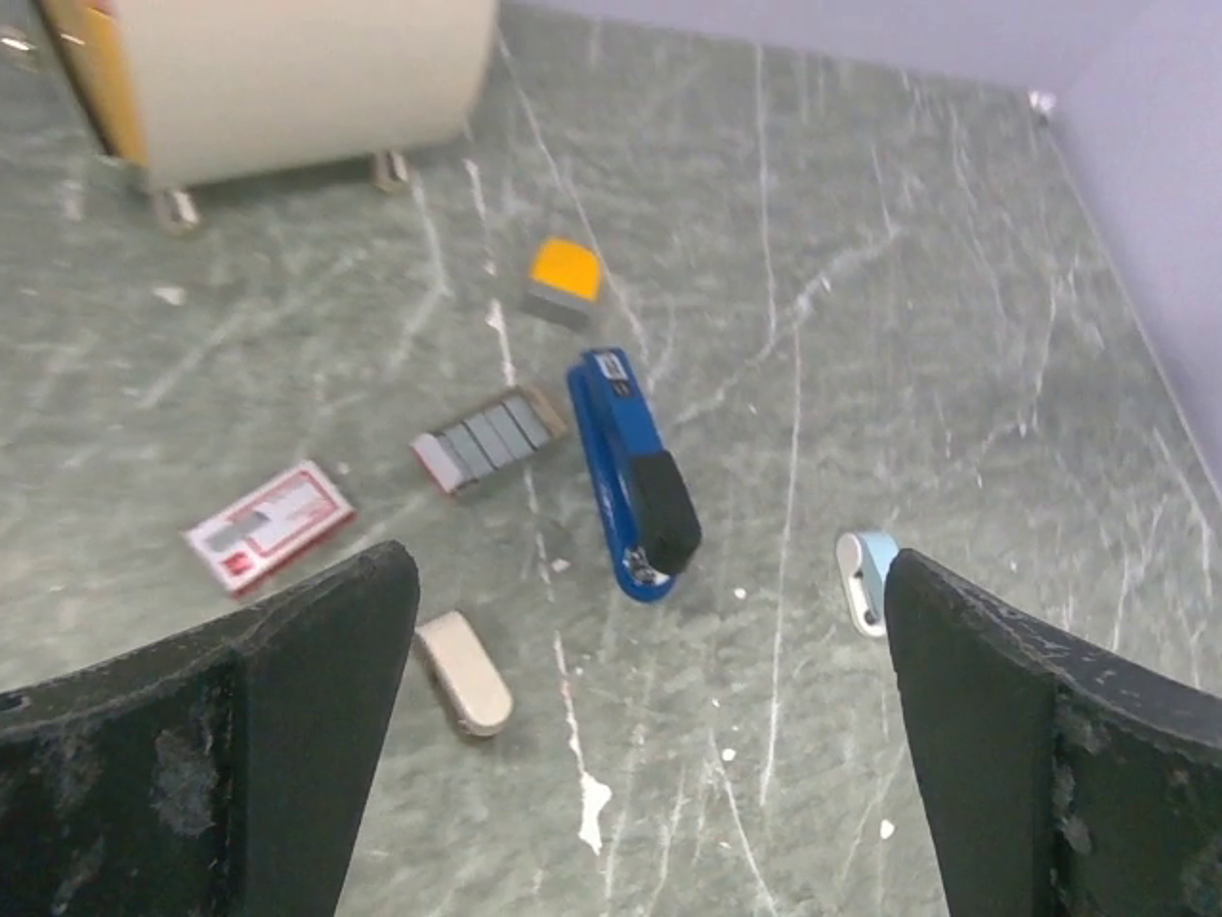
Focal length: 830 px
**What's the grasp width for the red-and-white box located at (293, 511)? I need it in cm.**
about 4.0 cm

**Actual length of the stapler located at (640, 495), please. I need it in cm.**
about 14.9 cm

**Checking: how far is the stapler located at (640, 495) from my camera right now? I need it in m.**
about 0.443 m

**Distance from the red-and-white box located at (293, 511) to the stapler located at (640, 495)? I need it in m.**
about 0.176 m

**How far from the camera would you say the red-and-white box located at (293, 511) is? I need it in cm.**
about 41.1 cm

